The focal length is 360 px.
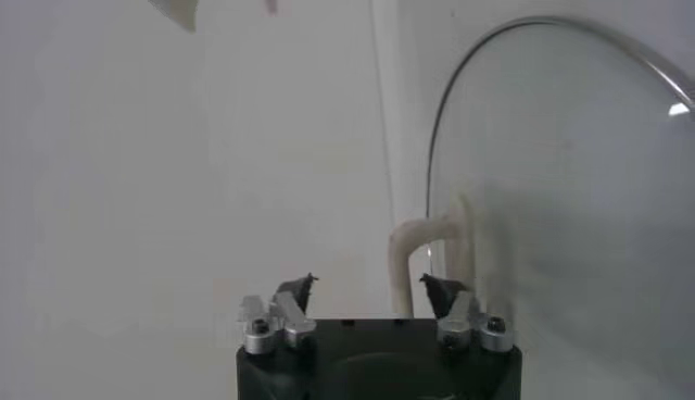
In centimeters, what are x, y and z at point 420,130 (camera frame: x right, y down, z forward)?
(7.4, -7.3, 37.1)

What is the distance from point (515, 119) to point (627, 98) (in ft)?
0.242

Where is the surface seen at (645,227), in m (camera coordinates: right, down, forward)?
(0.109, 0.010, 0.130)

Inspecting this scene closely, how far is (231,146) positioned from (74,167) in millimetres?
210

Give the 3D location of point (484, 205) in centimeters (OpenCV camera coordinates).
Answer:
(9.7, 0.3, 25.4)

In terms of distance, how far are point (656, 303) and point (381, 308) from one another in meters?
0.461

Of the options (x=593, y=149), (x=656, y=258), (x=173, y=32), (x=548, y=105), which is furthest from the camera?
(x=173, y=32)

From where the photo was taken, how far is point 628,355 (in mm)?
146

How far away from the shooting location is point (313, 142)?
52.3 cm

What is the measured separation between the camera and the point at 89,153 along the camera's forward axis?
1.574ft

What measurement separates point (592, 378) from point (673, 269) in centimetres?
7.6

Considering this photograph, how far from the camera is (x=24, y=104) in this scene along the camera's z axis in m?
0.463

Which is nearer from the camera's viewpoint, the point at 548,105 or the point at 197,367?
the point at 548,105

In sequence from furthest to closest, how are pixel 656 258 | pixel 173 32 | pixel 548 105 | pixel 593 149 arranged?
pixel 173 32, pixel 548 105, pixel 593 149, pixel 656 258

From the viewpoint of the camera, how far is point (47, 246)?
48.5cm

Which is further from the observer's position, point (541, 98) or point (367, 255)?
point (367, 255)

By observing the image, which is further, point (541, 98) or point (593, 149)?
point (541, 98)

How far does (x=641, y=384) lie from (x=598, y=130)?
0.337ft

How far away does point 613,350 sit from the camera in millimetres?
154

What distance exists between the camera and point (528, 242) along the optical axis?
20.6 centimetres

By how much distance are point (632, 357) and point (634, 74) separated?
0.111m

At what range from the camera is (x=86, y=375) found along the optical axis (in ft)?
1.673

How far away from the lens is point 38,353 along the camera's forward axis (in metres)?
0.498
